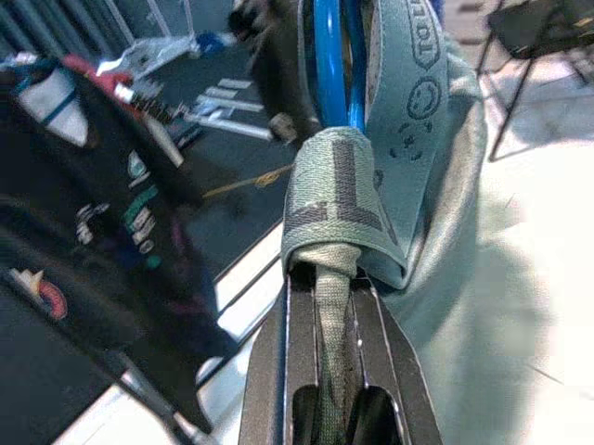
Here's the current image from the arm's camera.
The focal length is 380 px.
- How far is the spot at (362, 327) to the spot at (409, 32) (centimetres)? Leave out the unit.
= 11.2
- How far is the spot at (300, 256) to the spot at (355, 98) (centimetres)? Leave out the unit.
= 7.8
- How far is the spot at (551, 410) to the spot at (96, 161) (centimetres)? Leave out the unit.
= 100.4
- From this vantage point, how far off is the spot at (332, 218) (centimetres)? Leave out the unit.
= 8.9
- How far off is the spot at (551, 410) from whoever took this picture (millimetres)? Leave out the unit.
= 807
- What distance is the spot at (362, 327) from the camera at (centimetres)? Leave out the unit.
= 7.6
